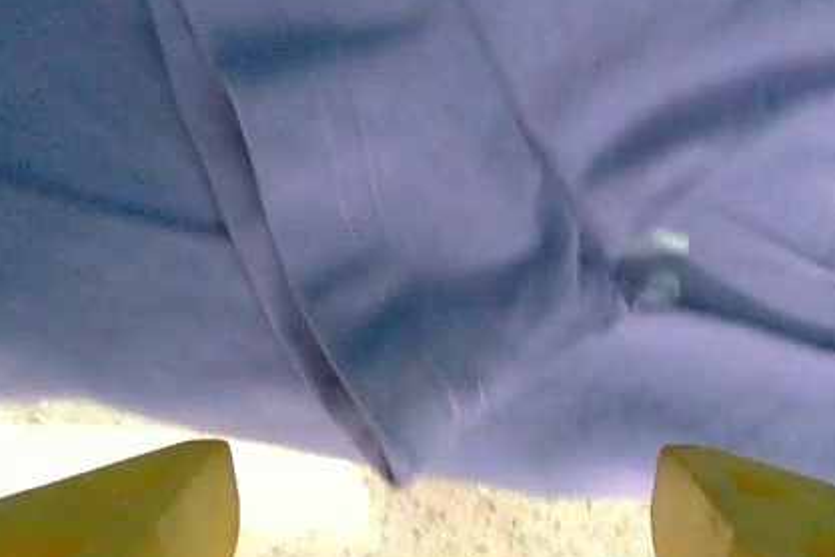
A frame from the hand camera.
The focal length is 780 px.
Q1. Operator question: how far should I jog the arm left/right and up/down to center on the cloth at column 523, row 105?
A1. right by 0.7 in and up by 0.3 in

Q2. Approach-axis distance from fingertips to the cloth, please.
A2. 4.4 in

